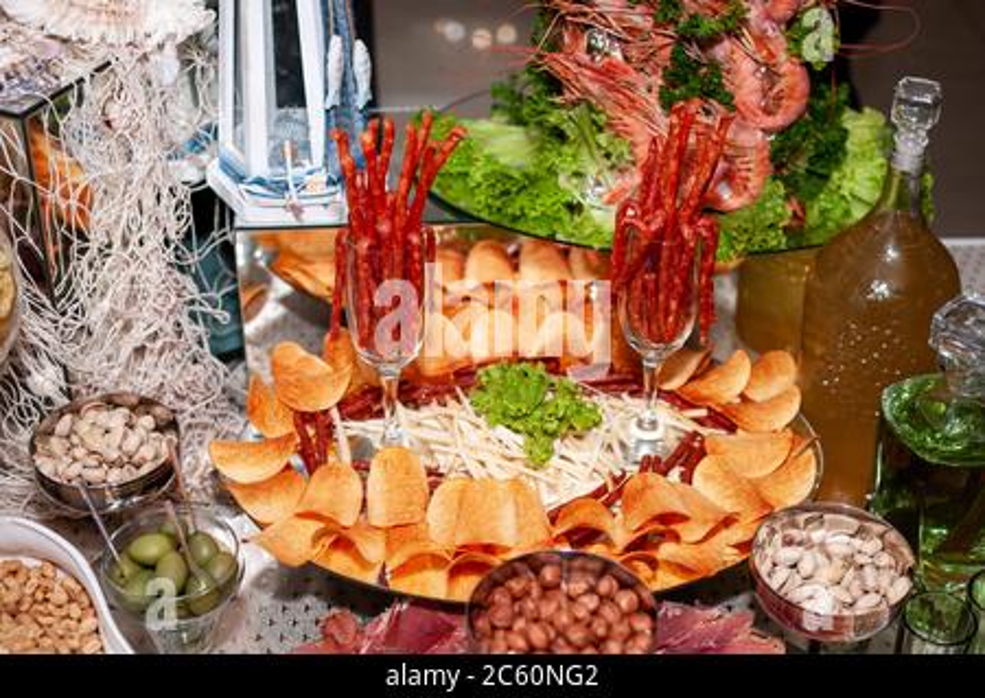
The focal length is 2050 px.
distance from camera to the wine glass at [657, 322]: 158 cm
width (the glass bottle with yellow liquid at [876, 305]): 10 cm
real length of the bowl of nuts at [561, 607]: 13 cm
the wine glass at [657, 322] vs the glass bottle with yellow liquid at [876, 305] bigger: the glass bottle with yellow liquid
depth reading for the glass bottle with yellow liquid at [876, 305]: 162 cm
